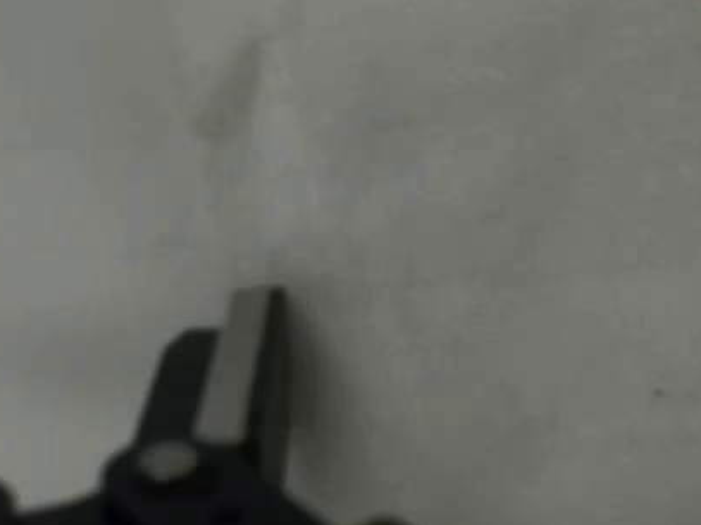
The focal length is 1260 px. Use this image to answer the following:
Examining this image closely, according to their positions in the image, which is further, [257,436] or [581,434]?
[581,434]

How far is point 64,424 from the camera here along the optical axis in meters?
0.168

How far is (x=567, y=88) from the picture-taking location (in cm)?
16.0

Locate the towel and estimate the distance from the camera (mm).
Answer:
[512, 174], 163 mm

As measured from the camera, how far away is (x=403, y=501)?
0.562 ft

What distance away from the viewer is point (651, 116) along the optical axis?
0.161 metres

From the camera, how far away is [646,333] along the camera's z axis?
0.548 feet

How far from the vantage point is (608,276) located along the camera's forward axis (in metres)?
0.166

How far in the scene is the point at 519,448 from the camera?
0.558 ft

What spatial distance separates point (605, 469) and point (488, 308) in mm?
28

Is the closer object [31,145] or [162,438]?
[162,438]

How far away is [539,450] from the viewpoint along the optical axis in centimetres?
17.0

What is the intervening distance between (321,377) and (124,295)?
2.8 cm

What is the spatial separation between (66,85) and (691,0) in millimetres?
80

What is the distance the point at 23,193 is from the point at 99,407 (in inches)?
1.17

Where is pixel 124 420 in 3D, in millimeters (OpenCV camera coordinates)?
(-30, 21, 169)

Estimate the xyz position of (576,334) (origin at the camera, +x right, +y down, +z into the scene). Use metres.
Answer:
(0.030, 0.010, 0.167)
